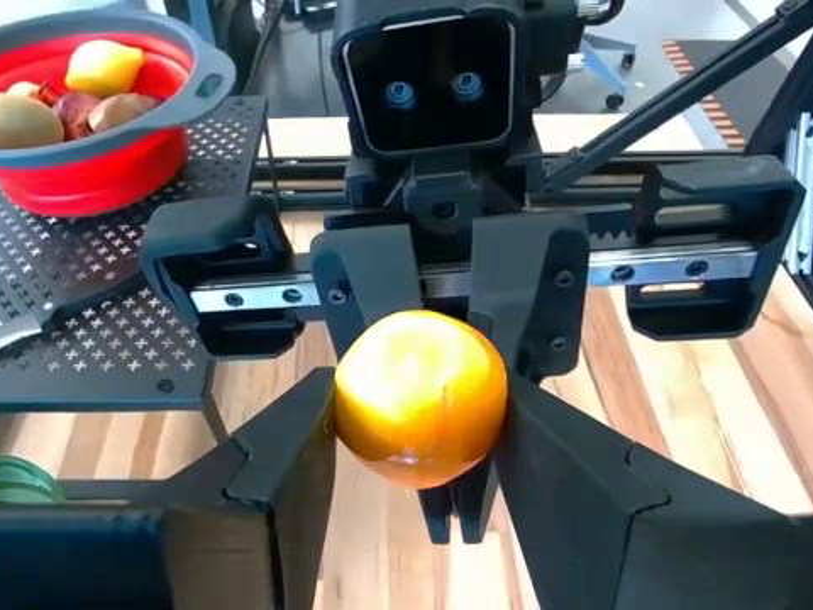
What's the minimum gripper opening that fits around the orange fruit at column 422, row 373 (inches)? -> Maybe 1.2 in.
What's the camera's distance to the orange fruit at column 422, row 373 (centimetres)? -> Close to 8.9 cm.
